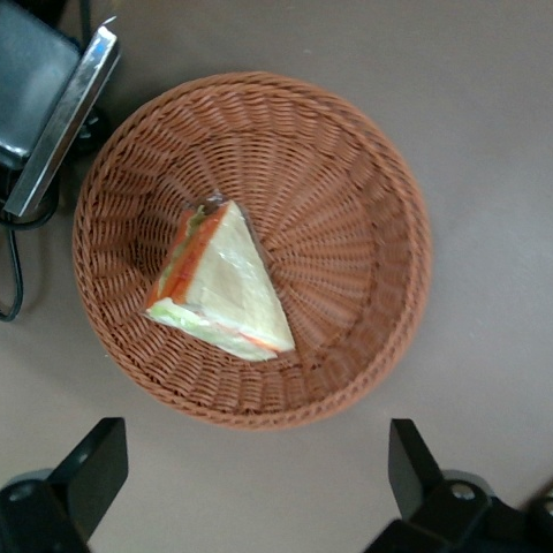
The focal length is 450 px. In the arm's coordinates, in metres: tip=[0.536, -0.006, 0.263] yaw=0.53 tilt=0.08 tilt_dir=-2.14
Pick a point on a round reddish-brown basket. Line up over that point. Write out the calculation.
Round reddish-brown basket: at (331, 198)
Where the gripper would land: (299, 287)
Offset right in the picture ~ 0.028 m
Offset up in the picture ~ 0.077 m
Picture right, in the arm's axes = (cos(yaw), sin(yaw)) = (cos(0.53), sin(0.53)) = (0.863, 0.506)
Picture up, in the arm's axes = (-sin(yaw), cos(yaw)) = (-0.506, 0.863)
Move = offset right * picture right + offset up * picture up = 0.028 * (0.863, 0.506) + 0.077 * (-0.506, 0.863) = (-0.015, 0.081) m
New position = tip + move = (0.536, -0.006) + (-0.015, 0.081) = (0.521, 0.075) m
Distance to move = sqrt((-0.015)**2 + 0.081**2) = 0.082 m
Lined up before moving (within 0.02 m)? 0.082 >= 0.02, so no
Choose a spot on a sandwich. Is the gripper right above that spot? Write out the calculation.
Sandwich: at (213, 293)
Where the gripper would land: (299, 287)
Offset right in the picture ~ -0.053 m
Offset up in the picture ~ 0.016 m
Picture right, in the arm's axes = (cos(yaw), sin(yaw)) = (cos(0.53), sin(0.53)) = (0.863, 0.506)
Picture up, in the arm's axes = (-sin(yaw), cos(yaw)) = (-0.506, 0.863)
Move = offset right * picture right + offset up * picture up = -0.053 * (0.863, 0.506) + 0.016 * (-0.506, 0.863) = (-0.054, -0.013) m
New position = tip + move = (0.536, -0.006) + (-0.054, -0.013) = (0.482, -0.019) m
Distance to move = sqrt((-0.054)**2 + (-0.013)**2) = 0.056 m
Lined up (within 0.02 m)? 0.056 >= 0.02, so no
